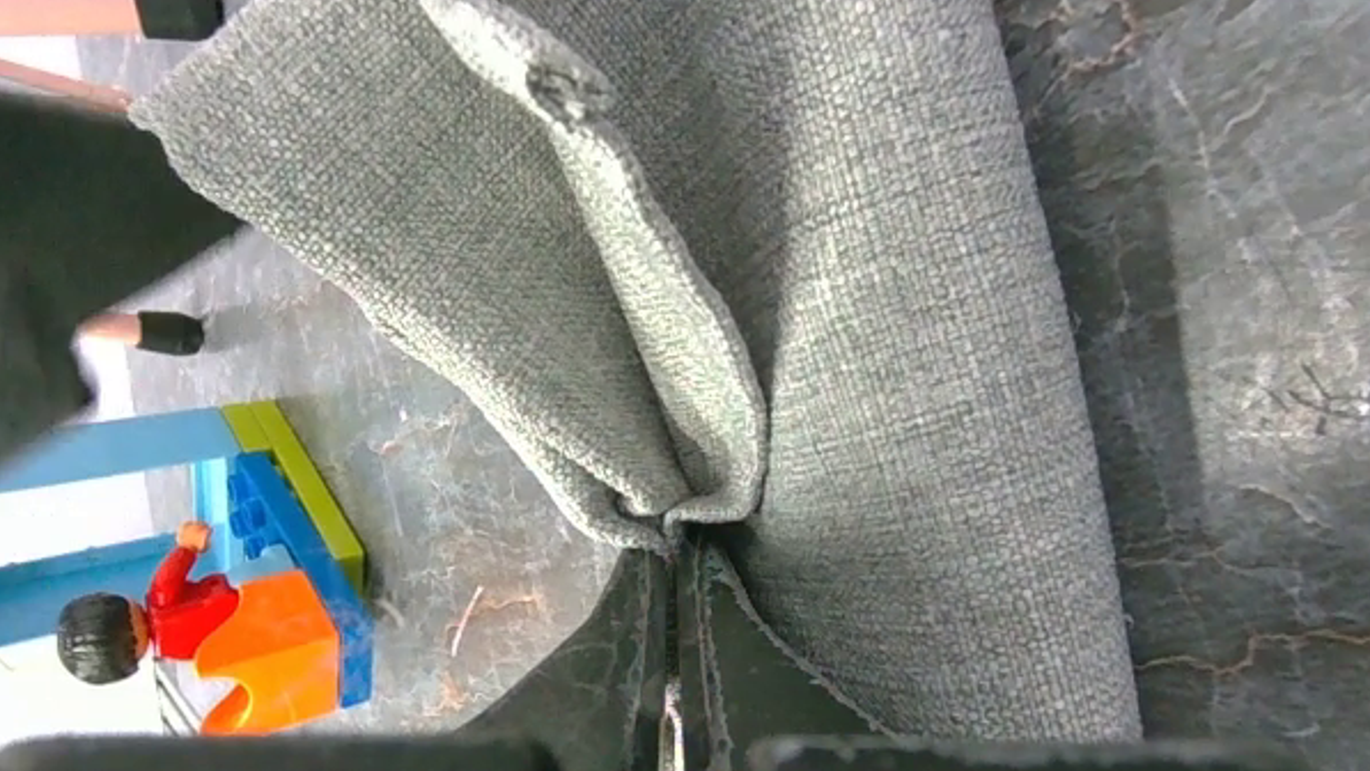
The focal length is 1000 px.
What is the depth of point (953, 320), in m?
0.104
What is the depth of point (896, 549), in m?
0.113
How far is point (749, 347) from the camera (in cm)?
11.9
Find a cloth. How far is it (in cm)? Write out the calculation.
Pixel: (769, 271)
Opposite edges: (560, 506), (991, 17)
Apparent size = sqrt((991 - 560)^2 + (506 - 17)^2) = 652 px
Actual size ≈ 7.7 cm
Depth = focal length * actual size / apparent size = 1000 * 7.7 / 652 = 11.8 cm
